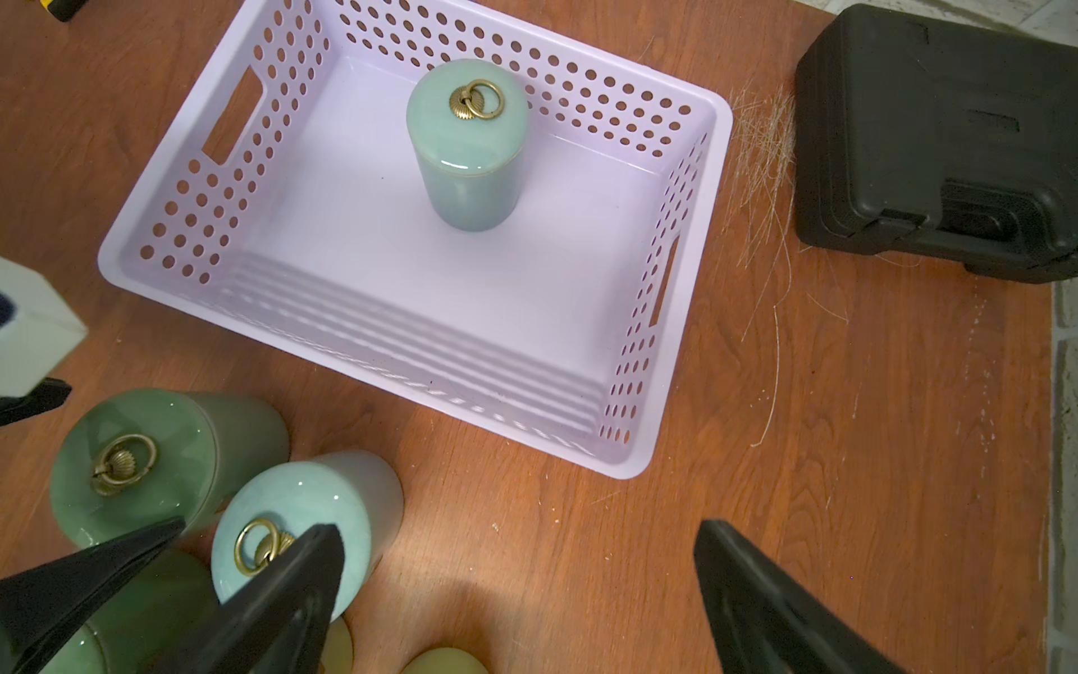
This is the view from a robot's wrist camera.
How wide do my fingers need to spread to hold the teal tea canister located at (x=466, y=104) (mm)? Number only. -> 69
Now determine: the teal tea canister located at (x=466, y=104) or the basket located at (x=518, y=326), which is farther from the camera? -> basket
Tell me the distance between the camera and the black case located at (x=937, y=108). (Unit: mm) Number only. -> 301
